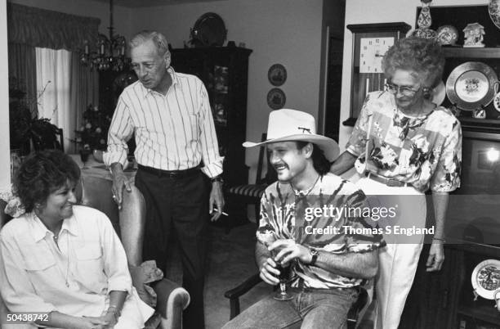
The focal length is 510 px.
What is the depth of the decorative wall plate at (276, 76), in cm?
594.5
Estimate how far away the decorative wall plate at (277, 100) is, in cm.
596.9
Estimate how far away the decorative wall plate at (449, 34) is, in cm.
284.8
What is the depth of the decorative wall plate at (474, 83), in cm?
273.2
